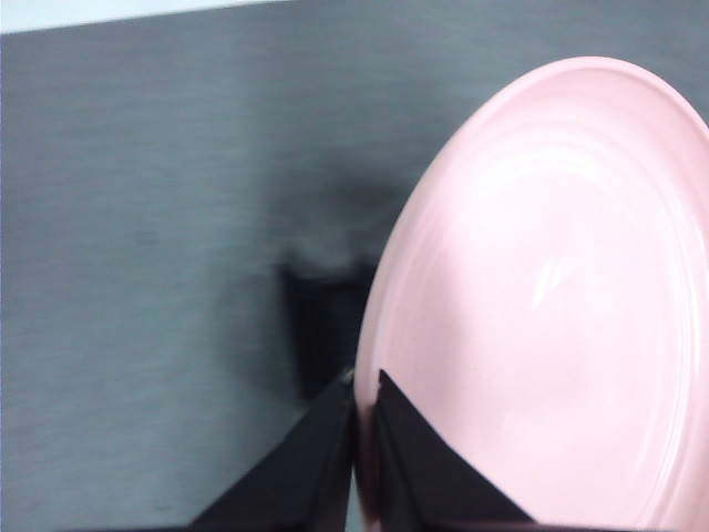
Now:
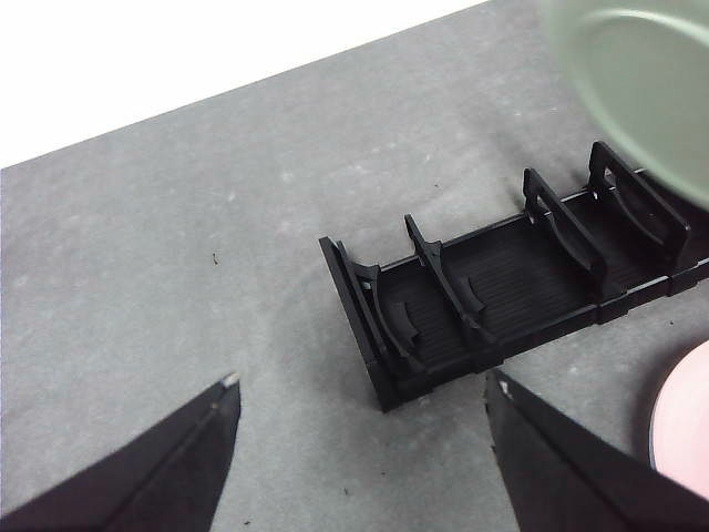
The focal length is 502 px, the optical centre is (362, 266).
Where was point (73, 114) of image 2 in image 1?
out of view
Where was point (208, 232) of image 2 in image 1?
[138, 204]
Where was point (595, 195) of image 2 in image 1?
hidden
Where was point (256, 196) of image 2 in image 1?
[192, 170]
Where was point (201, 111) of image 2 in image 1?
[130, 32]
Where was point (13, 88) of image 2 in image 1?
out of view
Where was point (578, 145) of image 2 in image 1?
hidden
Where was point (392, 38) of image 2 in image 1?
out of view
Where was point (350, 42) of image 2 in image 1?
out of view
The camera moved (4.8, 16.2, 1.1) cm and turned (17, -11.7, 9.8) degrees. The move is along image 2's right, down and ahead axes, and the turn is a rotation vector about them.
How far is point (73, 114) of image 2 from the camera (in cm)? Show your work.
In image 1: out of view, so can't triangulate
Depth ≈ 65.1 cm
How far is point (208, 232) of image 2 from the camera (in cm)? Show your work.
In image 1: (138, 204)
Lens distortion: small
With the camera's turn undone = (138, 204) rotated by (-17, 11.7, -9.8) degrees = (255, 382)
Parallax in y = 382 − 232 = 150 px
Pixels from centre = 382 − 266 = 116 px
Depth = (focal length × move down − pixels from centre × move ahead) ÷ parallax = (502 × 16.2 − 116 × 1.1) ÷ 150 = (8132.4 − 127.6) ÷ 150 = 8004.8 ÷ 150 = 53.4 cm
